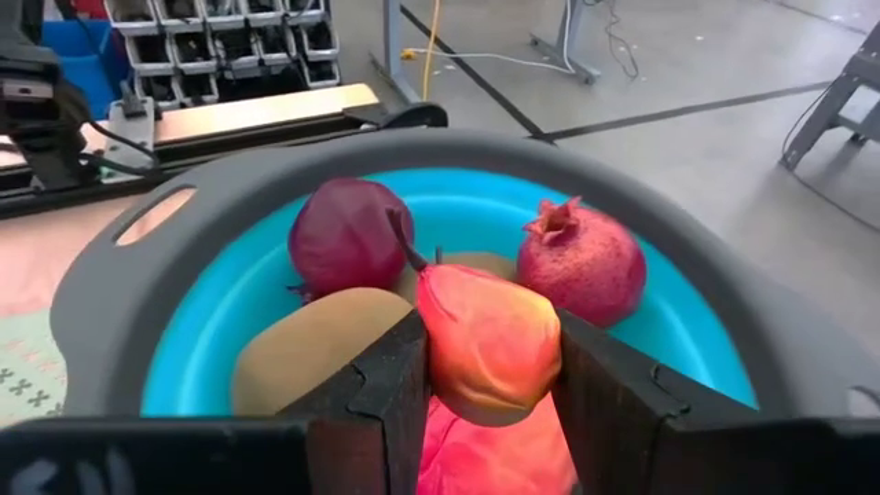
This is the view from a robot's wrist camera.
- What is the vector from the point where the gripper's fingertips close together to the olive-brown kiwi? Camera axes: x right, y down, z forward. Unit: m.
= (-0.048, 0.013, 0.016)
